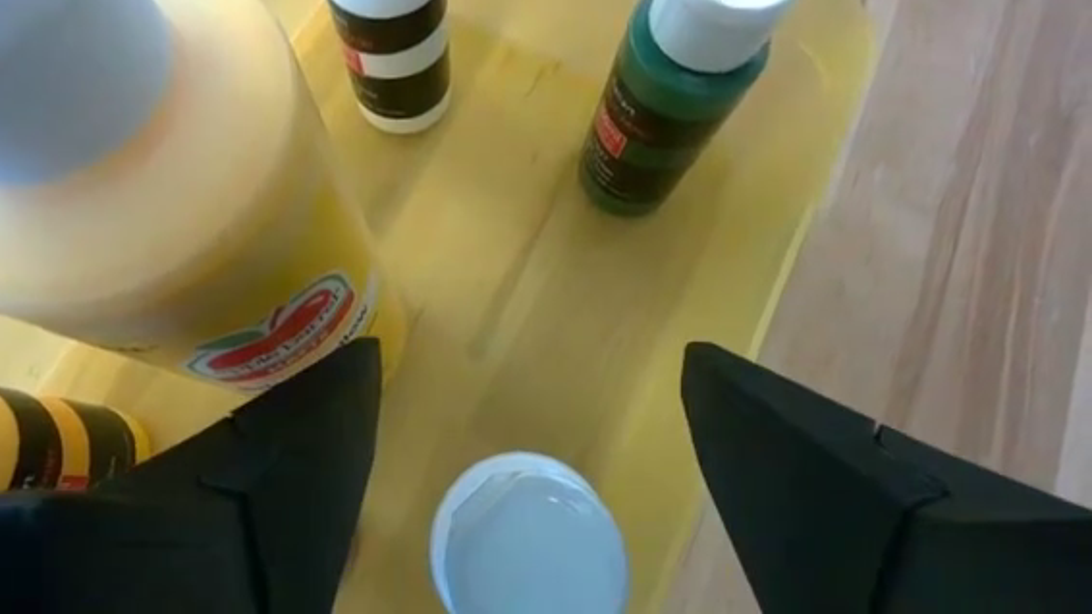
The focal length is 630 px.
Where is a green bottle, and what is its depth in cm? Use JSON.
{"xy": [695, 45], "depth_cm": 13.3}
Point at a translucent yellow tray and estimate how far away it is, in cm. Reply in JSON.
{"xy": [562, 294], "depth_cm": 20.6}
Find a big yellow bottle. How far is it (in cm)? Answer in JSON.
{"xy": [103, 186], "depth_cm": 6.2}
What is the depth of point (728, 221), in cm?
21.5
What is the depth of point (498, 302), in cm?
20.5
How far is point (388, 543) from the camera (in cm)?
18.3
